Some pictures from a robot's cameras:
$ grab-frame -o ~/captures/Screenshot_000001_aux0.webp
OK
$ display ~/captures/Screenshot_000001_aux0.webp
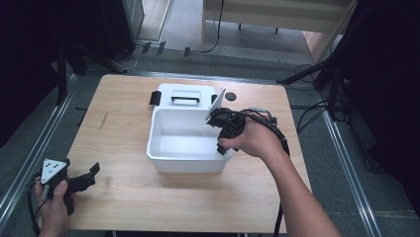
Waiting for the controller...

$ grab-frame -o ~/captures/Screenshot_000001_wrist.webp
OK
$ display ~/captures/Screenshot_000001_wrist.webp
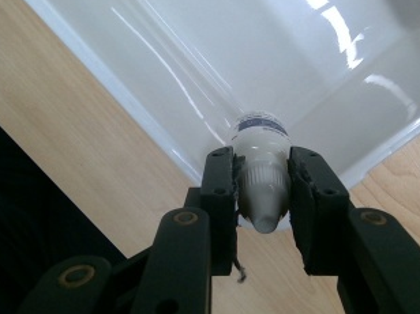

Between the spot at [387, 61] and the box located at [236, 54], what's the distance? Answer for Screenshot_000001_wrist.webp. 11.1 cm
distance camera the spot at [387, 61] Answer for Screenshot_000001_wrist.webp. 20.1 cm
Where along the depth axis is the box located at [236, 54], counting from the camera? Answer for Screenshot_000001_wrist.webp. 22.6 cm
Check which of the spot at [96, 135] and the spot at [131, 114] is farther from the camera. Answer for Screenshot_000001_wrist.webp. the spot at [96, 135]
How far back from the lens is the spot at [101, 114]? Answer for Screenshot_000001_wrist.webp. 26.2 cm
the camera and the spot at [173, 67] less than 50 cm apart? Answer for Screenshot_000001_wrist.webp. yes
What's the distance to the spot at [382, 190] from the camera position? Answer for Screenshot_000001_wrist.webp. 23.1 cm
